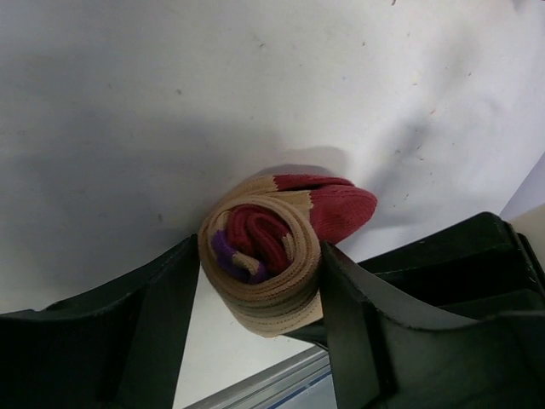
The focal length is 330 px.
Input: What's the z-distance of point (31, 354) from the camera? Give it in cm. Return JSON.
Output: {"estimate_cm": 5.1}
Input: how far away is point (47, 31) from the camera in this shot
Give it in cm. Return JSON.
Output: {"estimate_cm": 8.3}
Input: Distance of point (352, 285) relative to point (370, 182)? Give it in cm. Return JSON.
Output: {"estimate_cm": 15.1}
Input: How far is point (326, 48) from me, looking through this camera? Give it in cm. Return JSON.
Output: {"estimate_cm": 14.2}
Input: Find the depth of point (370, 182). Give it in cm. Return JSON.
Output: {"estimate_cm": 23.3}
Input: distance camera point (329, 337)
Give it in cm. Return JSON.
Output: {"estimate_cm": 12.6}
